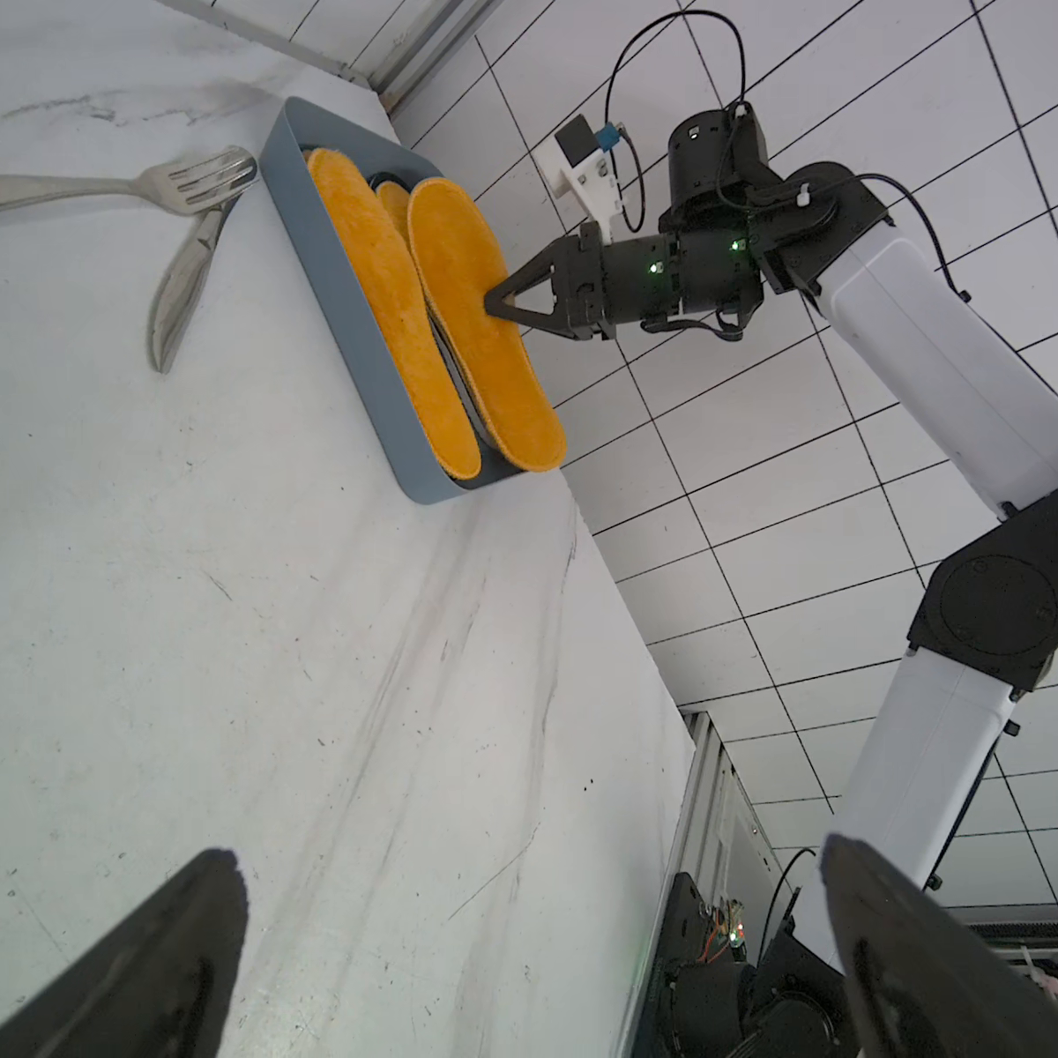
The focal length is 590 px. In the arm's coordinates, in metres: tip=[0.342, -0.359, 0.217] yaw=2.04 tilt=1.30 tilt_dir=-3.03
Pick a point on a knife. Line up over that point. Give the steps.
Knife: at (185, 277)
Spot straight below the gripper: (45, 945)
Offset right in the picture: about -0.059 m, after correcting for the viewing angle (in raw pixels, the point is right of the landing spot)
Offset up in the picture: about 0.280 m
Picture right, in the arm's axes = (cos(yaw), sin(yaw)) = (cos(2.04), sin(2.04)) = (-0.452, 0.892)
Picture up, in the arm's axes = (-sin(yaw), cos(yaw)) = (-0.892, -0.452)
Move = offset right * picture right + offset up * picture up = -0.059 * (-0.452, 0.892) + 0.280 * (-0.892, -0.452) = (-0.223, -0.179) m
Target = tip + move = (0.342, -0.359) + (-0.223, -0.179) = (0.119, -0.538) m
Length of the move = sqrt((-0.223)^2 + (-0.179)^2) = 0.286 m
Lined up already (within 0.02 m)? 0.286 >= 0.02, so no
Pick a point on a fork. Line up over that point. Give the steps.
Fork: at (185, 185)
Spot straight below the gripper: (45, 945)
Offset right in the picture: about -0.080 m, after correcting for the viewing angle (in raw pixels, the point is right of the landing spot)
Offset up in the picture: about 0.337 m
Picture right, in the arm's axes = (cos(yaw), sin(yaw)) = (cos(2.04), sin(2.04)) = (-0.452, 0.892)
Picture up, in the arm's axes = (-sin(yaw), cos(yaw)) = (-0.892, -0.452)
Move = offset right * picture right + offset up * picture up = -0.080 * (-0.452, 0.892) + 0.337 * (-0.892, -0.452) = (-0.264, -0.224) m
Target = tip + move = (0.342, -0.359) + (-0.264, -0.224) = (0.078, -0.583) m
Length of the move = sqrt((-0.264)^2 + (-0.224)^2) = 0.346 m
Lined up already (within 0.02 m)? 0.346 >= 0.02, so no
